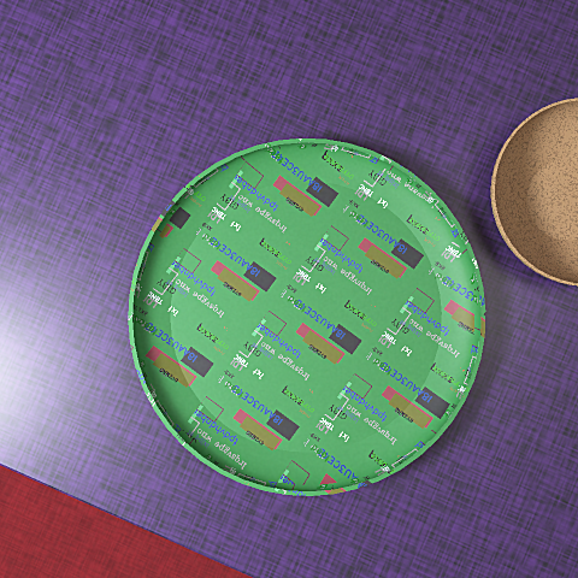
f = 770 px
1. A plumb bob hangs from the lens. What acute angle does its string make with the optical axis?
about 2 deg
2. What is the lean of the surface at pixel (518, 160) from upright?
about 53 deg
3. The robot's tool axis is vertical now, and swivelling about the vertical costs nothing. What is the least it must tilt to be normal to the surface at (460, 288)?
about 29 deg
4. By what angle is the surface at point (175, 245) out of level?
about 23 deg
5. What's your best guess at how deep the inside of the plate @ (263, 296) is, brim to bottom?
about 2.0 cm
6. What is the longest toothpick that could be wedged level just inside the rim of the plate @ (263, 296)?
about 25.2 cm
